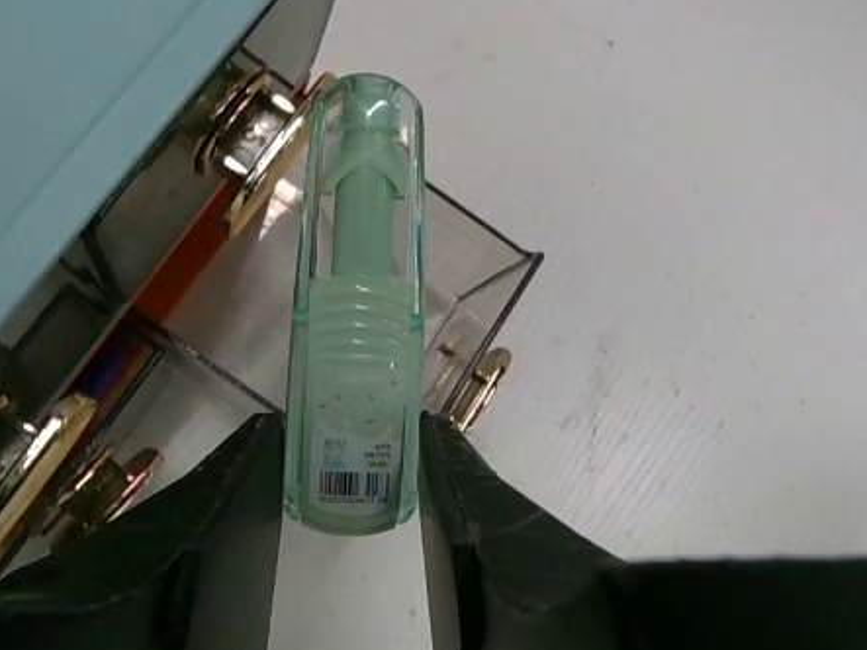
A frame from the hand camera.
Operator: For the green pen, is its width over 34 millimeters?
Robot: No.
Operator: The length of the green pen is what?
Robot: Best guess, 82 millimeters.
